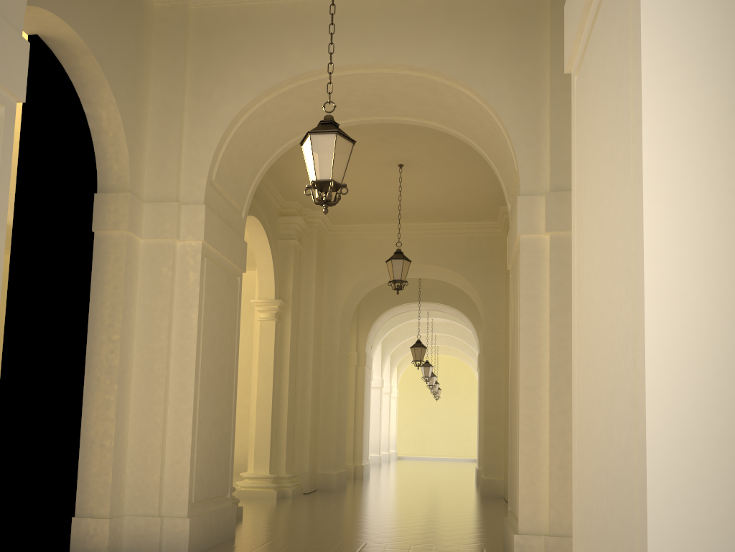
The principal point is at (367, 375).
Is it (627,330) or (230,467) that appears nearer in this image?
(627,330)

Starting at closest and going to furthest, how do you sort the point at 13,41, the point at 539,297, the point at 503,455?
the point at 13,41
the point at 539,297
the point at 503,455

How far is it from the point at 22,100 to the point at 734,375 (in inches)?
179

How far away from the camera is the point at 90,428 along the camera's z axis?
6831 millimetres

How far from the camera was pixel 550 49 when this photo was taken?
6.84 metres

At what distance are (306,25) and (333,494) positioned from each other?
9760 millimetres

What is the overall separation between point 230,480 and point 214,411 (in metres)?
1.09

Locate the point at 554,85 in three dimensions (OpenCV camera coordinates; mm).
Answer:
(2013, -3123, 6766)

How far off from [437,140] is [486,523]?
6657 millimetres

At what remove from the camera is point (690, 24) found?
88.4 inches

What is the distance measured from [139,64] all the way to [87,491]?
4.84 meters

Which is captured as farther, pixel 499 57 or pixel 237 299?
pixel 237 299

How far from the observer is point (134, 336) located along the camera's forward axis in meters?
7.18

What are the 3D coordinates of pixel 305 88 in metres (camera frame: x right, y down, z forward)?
(-0.75, -3.48, 7.59)

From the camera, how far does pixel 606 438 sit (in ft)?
8.85

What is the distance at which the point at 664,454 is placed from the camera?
2.12 m

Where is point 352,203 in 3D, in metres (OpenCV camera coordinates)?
(-0.33, -3.92, 14.24)

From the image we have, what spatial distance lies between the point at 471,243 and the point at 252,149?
8371 mm

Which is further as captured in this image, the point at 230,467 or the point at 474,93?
the point at 230,467

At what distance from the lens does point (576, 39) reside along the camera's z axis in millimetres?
3424

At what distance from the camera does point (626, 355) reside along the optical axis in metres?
2.39

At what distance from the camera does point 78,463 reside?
681cm

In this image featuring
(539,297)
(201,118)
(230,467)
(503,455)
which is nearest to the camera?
(539,297)
